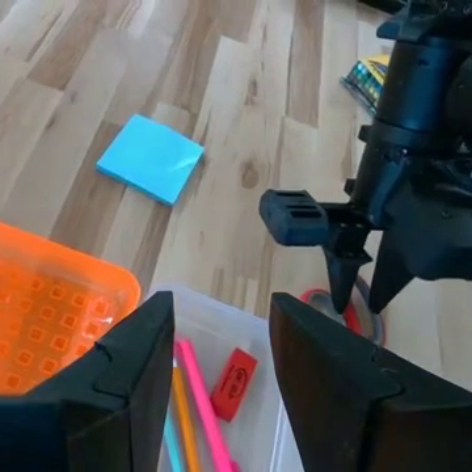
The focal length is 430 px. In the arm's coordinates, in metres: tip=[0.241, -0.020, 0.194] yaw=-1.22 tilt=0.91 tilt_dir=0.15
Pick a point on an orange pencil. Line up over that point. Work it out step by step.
Orange pencil: pixel (185, 418)
Spot straight below the gripper: (129, 422)
Gap right in the picture ~ 0.037 m
Gap up in the picture ~ 0.003 m
Picture right, in the arm's axes = (cos(yaw), sin(yaw)) = (cos(-1.22), sin(-1.22)) = (0.344, -0.939)
Picture up, in the arm's axes = (-sin(yaw), cos(yaw)) = (0.939, 0.344)
Move = gap right * picture right + gap up * picture up = 0.037 * (0.344, -0.939) + 0.003 * (0.939, 0.344) = (0.016, -0.034) m
Goal = tip + move = (0.241, -0.020) + (0.016, -0.034) = (0.257, -0.054) m
Length of the move = sqrt(0.016**2 + (-0.034)**2) = 0.038 m
Lined up already (within 0.02 m)? 0.038 >= 0.02, so no
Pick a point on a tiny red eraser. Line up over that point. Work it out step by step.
Tiny red eraser: pixel (232, 384)
Spot straight below the gripper: (129, 422)
Gap right in the picture ~ 0.072 m
Gap up in the picture ~ 0.027 m
Picture right, in the arm's axes = (cos(yaw), sin(yaw)) = (cos(-1.22), sin(-1.22)) = (0.344, -0.939)
Picture up, in the arm's axes = (-sin(yaw), cos(yaw)) = (0.939, 0.344)
Move = gap right * picture right + gap up * picture up = 0.072 * (0.344, -0.939) + 0.027 * (0.939, 0.344) = (0.050, -0.058) m
Goal = tip + move = (0.241, -0.020) + (0.050, -0.058) = (0.291, -0.078) m
Length of the move = sqrt(0.050**2 + (-0.058)**2) = 0.077 m
Lined up already (within 0.02 m)? 0.077 >= 0.02, so no
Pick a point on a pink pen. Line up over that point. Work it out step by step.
Pink pen: pixel (182, 346)
Spot straight below the gripper: (129, 422)
Gap right in the picture ~ 0.034 m
Gap up in the picture ~ 0.052 m
Picture right, in the arm's axes = (cos(yaw), sin(yaw)) = (cos(-1.22), sin(-1.22)) = (0.344, -0.939)
Picture up, in the arm's axes = (-sin(yaw), cos(yaw)) = (0.939, 0.344)
Move = gap right * picture right + gap up * picture up = 0.034 * (0.344, -0.939) + 0.052 * (0.939, 0.344) = (0.061, -0.014) m
Goal = tip + move = (0.241, -0.020) + (0.061, -0.014) = (0.302, -0.034) m
Length of the move = sqrt(0.061**2 + (-0.014)**2) = 0.063 m
Lined up already (within 0.02 m)? 0.063 >= 0.02, so no
